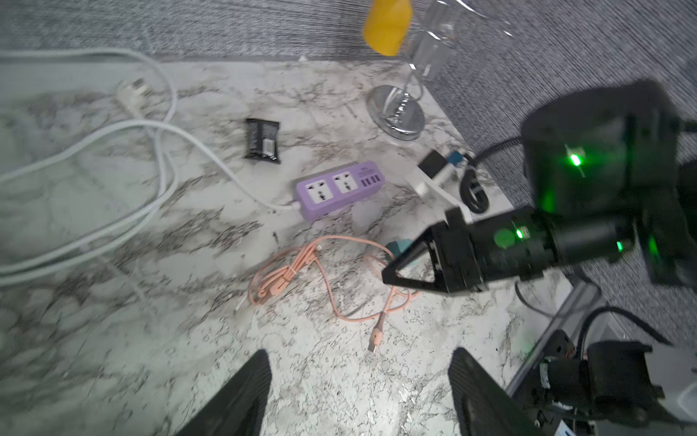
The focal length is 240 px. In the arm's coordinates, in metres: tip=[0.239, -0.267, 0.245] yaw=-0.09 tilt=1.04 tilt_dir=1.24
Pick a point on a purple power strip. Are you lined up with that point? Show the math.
Purple power strip: at (332, 189)
Spot straight below the gripper: (281, 367)
Gap right in the image ≈ 0.040 m
Gap up in the image ≈ 0.225 m
Image right, in the arm's axes = (cos(yaw), sin(yaw)) = (cos(-0.09), sin(-0.09)) = (0.996, -0.090)
Image up, in the arm's axes = (-sin(yaw), cos(yaw)) = (0.090, 0.996)
Move = gap right × image right + gap up × image up = 0.040 × (0.996, -0.090) + 0.225 × (0.090, 0.996) = (0.060, 0.221) m
Target = tip + move = (0.239, -0.267) + (0.060, 0.221) = (0.299, -0.046) m
Length of the move = √(0.060² + 0.221²) = 0.229 m
Lined up (within 0.02 m)? 0.229 ≥ 0.02, so no
